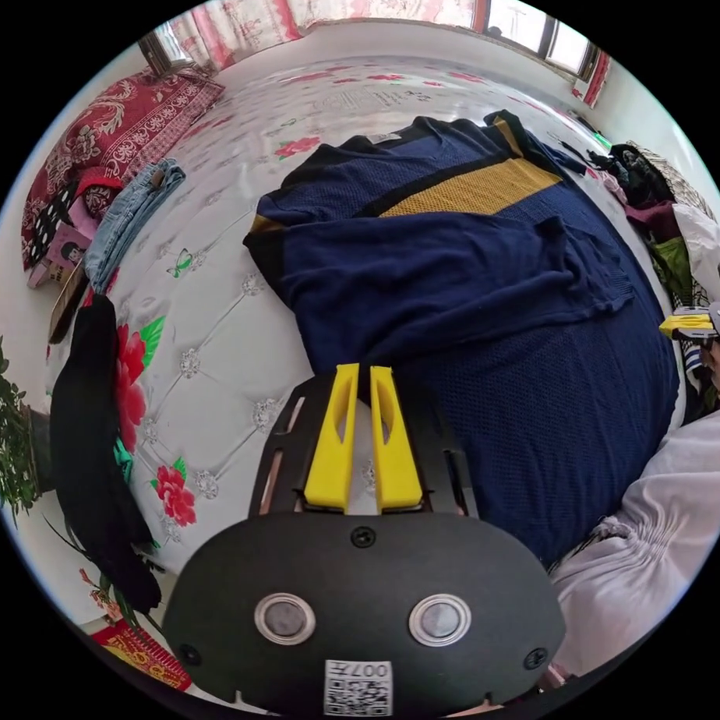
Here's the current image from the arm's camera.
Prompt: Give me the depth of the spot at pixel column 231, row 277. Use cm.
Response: 24.3 centimetres

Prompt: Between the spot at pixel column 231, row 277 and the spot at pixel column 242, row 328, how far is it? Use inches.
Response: 3.0 inches

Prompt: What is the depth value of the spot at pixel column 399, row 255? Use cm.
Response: 21.8 centimetres

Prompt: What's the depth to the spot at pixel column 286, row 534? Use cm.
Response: 4.4 centimetres

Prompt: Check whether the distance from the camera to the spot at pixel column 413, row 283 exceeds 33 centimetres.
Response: no

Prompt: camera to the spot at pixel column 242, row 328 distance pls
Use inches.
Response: 9.0 inches

